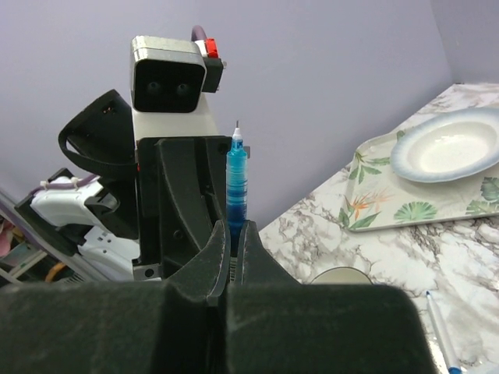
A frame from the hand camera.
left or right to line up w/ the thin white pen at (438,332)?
right

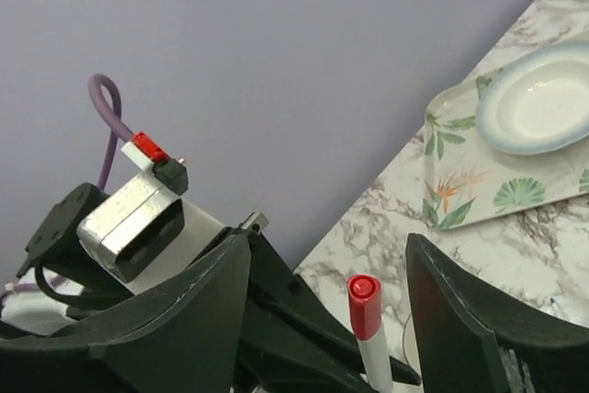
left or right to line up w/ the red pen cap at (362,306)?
right

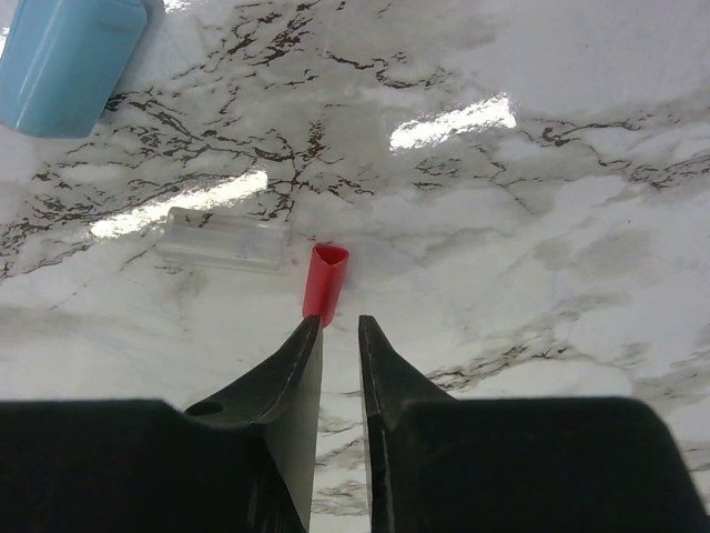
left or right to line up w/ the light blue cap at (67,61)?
left

